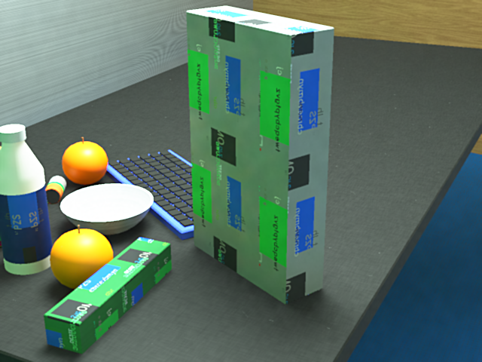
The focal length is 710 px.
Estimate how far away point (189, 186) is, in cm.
109.0
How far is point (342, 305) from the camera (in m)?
0.81
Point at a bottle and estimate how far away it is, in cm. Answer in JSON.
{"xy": [22, 206], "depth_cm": 84.4}
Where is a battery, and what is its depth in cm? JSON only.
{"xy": [55, 189], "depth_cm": 106.4}
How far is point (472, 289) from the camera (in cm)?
207.7
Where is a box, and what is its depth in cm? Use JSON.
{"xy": [260, 145], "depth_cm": 77.6}
